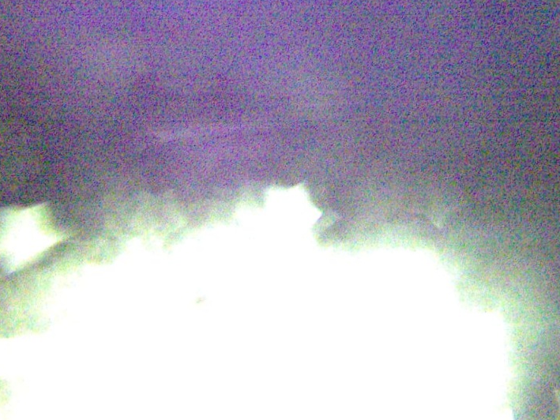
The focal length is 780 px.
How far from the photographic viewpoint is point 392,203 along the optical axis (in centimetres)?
1254

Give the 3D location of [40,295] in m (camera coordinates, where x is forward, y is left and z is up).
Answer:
(9.21, 2.87, -0.98)

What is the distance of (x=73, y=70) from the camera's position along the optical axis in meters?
10.6

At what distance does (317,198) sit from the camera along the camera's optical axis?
11.5 meters

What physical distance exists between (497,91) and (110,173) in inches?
358

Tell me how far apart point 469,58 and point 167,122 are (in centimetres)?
790

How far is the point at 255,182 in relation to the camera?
11.2 meters

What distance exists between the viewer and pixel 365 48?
11.6 m

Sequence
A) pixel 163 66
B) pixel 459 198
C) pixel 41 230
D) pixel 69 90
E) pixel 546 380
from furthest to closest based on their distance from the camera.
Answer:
pixel 459 198 → pixel 163 66 → pixel 41 230 → pixel 69 90 → pixel 546 380

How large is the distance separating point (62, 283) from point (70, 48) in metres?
2.78

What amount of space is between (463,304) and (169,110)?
22.6 feet

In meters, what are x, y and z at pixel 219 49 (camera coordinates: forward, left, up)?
(11.59, 0.91, 2.31)

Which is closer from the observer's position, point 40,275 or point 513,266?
point 513,266

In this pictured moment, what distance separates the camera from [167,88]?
10.4 m

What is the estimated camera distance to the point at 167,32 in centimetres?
1087

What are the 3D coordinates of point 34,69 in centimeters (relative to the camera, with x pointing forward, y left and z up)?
(908, 291, 159)

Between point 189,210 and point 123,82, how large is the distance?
1.98 m

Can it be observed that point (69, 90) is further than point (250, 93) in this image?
No

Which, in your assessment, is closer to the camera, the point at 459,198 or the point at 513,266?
the point at 513,266

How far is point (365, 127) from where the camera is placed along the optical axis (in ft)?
43.0

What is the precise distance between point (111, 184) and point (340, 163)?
4.36m

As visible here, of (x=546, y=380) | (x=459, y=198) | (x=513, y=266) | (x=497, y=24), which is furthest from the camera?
(x=497, y=24)

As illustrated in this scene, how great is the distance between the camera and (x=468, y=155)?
1461 cm
